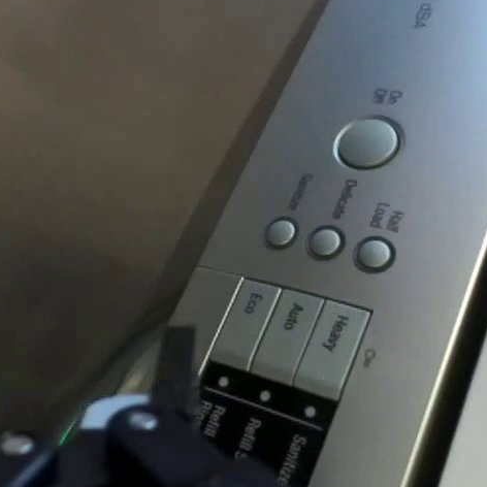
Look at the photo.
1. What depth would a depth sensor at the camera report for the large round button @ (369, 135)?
265 mm from the camera.
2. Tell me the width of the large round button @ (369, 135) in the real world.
Probably around 22 mm.
